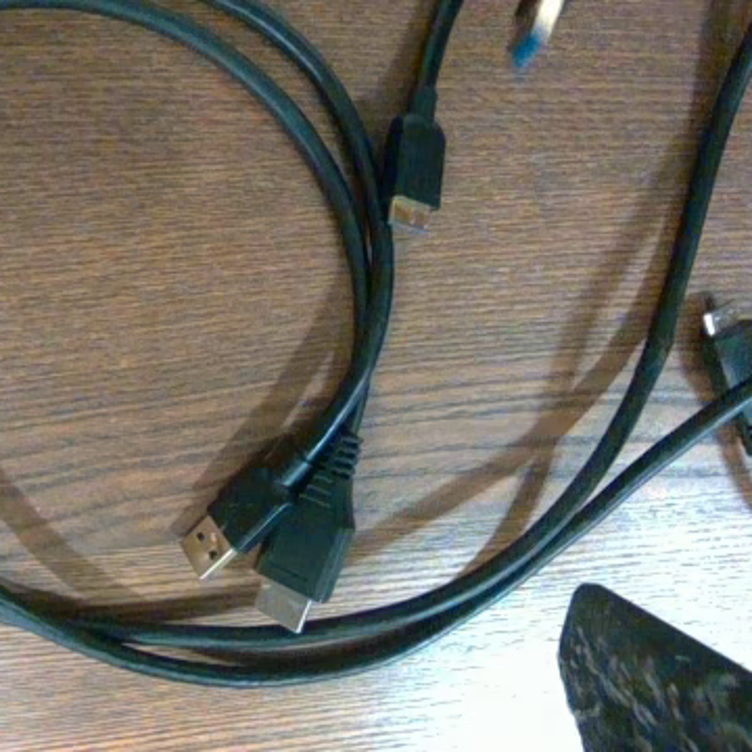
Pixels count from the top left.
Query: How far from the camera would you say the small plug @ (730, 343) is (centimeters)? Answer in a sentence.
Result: The estimated depth of the small plug @ (730, 343) from the camera is 19.2 centimeters.
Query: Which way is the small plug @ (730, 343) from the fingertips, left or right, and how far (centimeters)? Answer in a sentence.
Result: The side offset from the fingertips to the small plug @ (730, 343) works out to 13.0 centimeters to the right.
